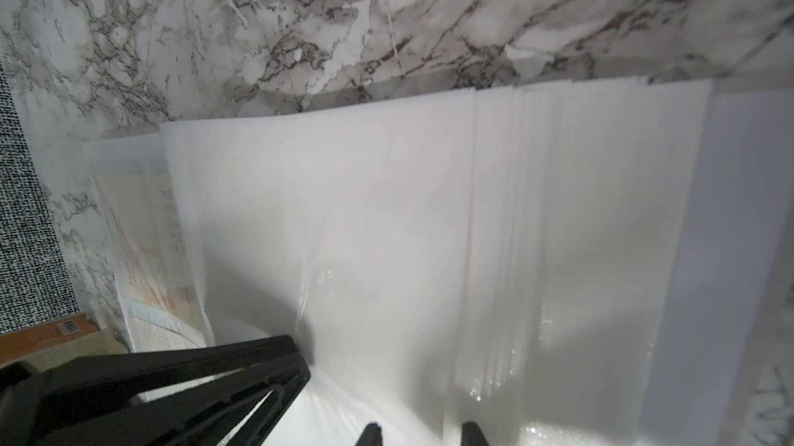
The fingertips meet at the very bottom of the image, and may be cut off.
| the cream card located at (146, 247) depth estimate (inches) | 9.4 |
| the cream card located at (146, 247) lateral displacement from the fingertips (inches; positive means right) | -8.3 |
